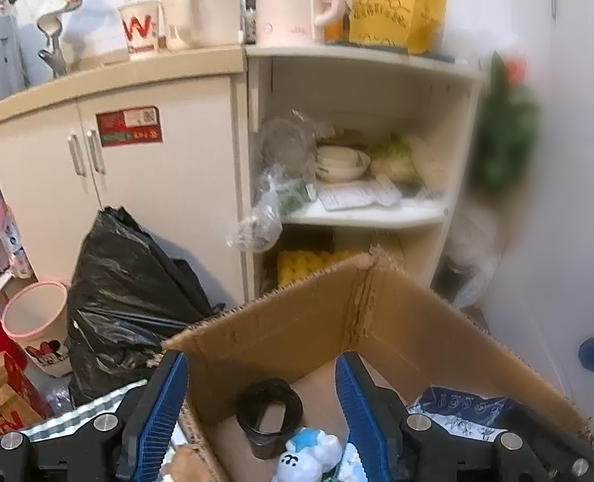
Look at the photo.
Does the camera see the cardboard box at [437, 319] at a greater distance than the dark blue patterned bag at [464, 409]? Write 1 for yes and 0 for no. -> 1
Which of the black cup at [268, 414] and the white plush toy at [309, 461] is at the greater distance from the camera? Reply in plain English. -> Of the two, the black cup at [268, 414] and the white plush toy at [309, 461], the farther is the black cup.
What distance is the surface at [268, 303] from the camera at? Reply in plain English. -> The camera's distance to the surface at [268, 303] comes out to 0.263 m.
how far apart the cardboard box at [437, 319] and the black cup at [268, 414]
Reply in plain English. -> The distance of the cardboard box at [437, 319] from the black cup at [268, 414] is about 0.196 m.
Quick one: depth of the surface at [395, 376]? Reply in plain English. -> The picture puts the surface at [395, 376] at a depth of 0.345 m.
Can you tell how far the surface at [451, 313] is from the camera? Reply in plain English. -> Relative to the camera, the surface at [451, 313] sits at a depth of 0.263 m.
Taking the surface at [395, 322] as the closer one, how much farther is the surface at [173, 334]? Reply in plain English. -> Seen from the camera, the surface at [173, 334] lies further off than the surface at [395, 322] by about 0.348 m.
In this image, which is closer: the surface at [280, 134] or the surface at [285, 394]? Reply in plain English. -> Checking the surface at [280, 134] against the surface at [285, 394], the one with less depth is the surface at [285, 394].
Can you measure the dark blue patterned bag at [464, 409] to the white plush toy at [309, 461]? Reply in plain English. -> The distance of the dark blue patterned bag at [464, 409] from the white plush toy at [309, 461] is about 0.140 m.
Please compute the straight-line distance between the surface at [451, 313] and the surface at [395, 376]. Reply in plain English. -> The segment joining the surface at [451, 313] and the surface at [395, 376] has a length of 0.123 m.
